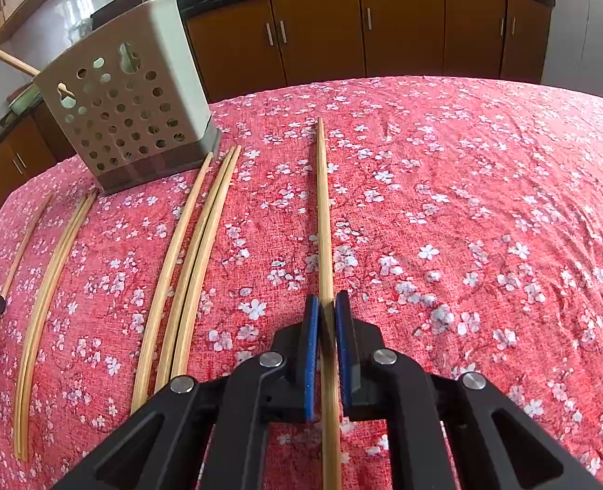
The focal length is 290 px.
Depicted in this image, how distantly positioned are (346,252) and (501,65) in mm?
1694

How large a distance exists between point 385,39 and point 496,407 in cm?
140.9

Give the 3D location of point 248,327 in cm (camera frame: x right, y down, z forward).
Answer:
(-2.6, 3.9, 13.3)

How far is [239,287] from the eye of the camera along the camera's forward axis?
0.483ft

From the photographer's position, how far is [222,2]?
2.770 ft

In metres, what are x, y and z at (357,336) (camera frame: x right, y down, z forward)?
(0.018, 0.031, 0.092)

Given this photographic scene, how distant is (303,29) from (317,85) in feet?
3.318

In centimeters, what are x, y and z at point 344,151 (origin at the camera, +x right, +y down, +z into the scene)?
(3.1, -6.9, 20.4)

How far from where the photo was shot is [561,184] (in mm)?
148

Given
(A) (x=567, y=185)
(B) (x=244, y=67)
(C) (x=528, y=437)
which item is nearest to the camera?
(C) (x=528, y=437)

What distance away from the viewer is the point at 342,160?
19.7 centimetres

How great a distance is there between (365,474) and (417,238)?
0.118m

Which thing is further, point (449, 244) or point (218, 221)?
point (218, 221)

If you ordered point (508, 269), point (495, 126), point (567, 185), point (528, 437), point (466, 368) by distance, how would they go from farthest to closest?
point (495, 126)
point (567, 185)
point (508, 269)
point (466, 368)
point (528, 437)

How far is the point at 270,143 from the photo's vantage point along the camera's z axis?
0.227 meters

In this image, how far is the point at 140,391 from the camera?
11.4 centimetres

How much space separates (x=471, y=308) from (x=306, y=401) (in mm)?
91

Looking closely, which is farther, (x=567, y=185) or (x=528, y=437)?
(x=567, y=185)

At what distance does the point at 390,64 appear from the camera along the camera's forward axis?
44.20 inches

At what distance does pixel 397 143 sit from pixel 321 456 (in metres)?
0.206

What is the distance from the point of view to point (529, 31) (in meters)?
0.848

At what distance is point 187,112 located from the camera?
0.189 m

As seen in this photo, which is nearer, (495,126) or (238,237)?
(238,237)
